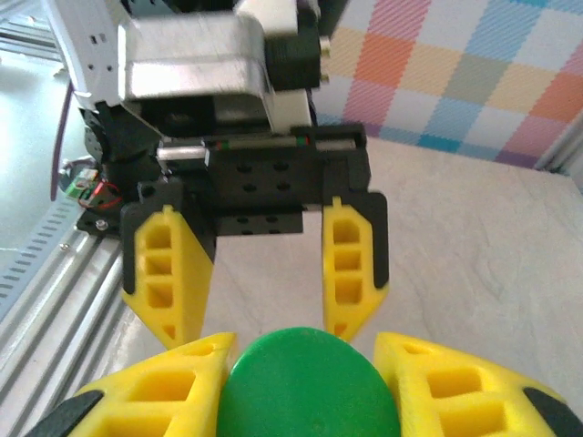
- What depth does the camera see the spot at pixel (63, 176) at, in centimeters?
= 51.5
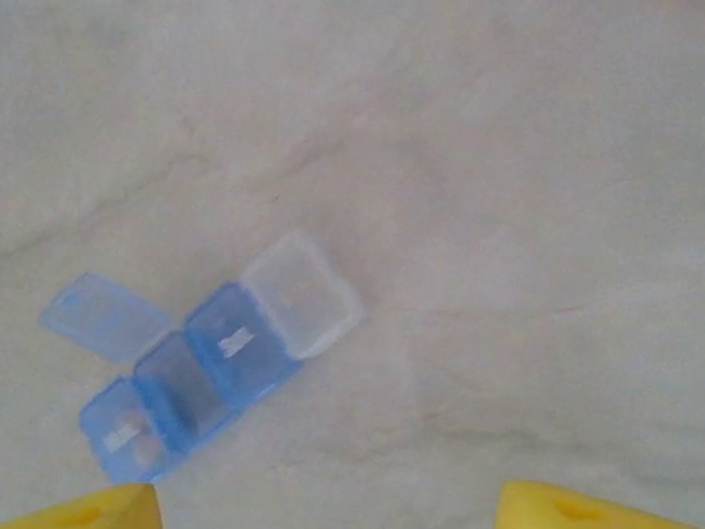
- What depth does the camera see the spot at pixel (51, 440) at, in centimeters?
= 26.0
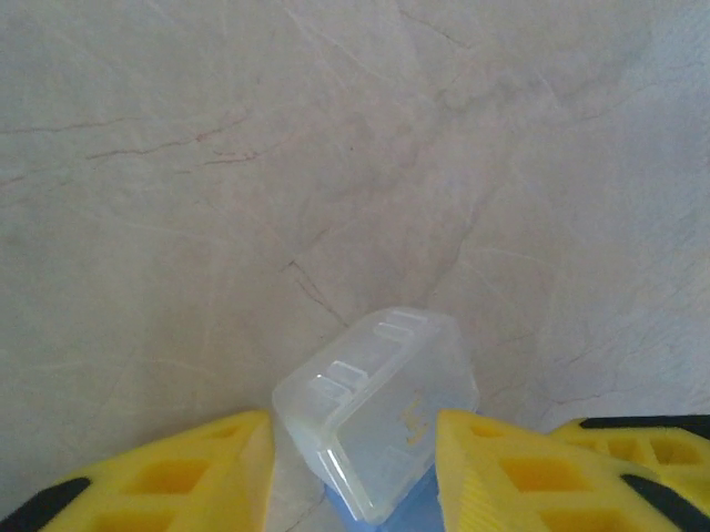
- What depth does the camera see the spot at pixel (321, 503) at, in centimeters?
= 10.6
